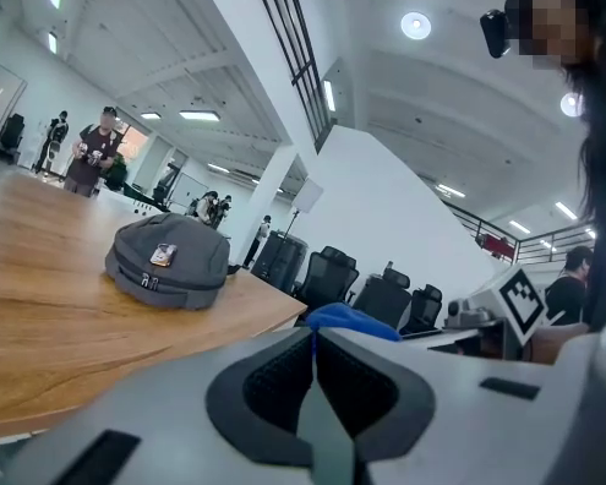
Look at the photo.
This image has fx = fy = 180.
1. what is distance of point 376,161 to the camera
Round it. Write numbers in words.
Three hundred twelve centimetres
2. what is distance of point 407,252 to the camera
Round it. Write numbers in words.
Two hundred seventy-seven centimetres
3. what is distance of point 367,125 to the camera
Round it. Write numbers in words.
Four hundred sixty-nine centimetres
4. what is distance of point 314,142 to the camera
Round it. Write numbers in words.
Three hundred thirty-five centimetres
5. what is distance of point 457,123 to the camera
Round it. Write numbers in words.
Three hundred eleven centimetres
